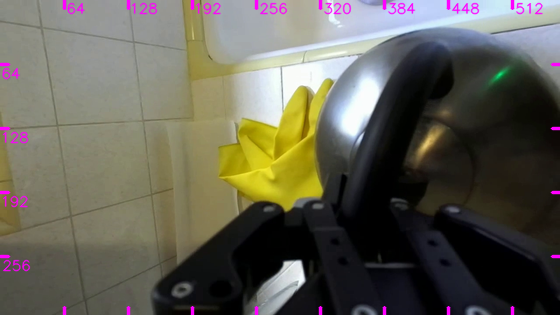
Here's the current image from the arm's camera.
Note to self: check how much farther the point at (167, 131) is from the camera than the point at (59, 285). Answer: Approximately 11.3 cm
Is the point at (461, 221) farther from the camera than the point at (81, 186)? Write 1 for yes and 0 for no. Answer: 0
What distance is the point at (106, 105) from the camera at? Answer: Approximately 42.1 cm
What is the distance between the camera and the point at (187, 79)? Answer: Approximately 52.8 cm
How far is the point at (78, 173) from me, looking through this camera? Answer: Approximately 39.6 cm
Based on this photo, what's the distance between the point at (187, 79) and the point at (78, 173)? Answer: Approximately 21.9 cm
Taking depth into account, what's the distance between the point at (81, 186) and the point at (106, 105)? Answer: Approximately 10.9 cm
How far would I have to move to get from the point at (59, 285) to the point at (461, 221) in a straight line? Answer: Approximately 44.6 cm
